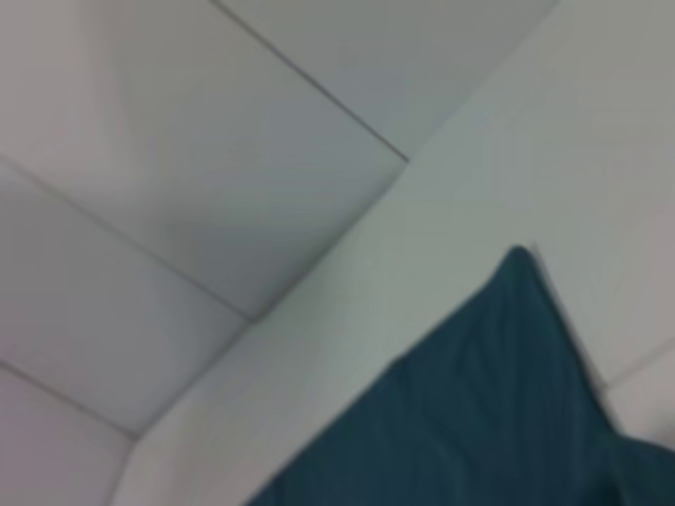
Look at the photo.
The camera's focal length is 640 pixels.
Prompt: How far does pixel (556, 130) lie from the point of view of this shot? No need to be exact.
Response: 25 inches.

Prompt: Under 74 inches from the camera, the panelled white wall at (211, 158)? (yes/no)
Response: Yes.

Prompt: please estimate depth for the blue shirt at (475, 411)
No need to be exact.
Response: 18 inches.

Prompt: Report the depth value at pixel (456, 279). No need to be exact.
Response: 24 inches.

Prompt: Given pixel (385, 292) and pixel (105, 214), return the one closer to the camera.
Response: Pixel (385, 292).

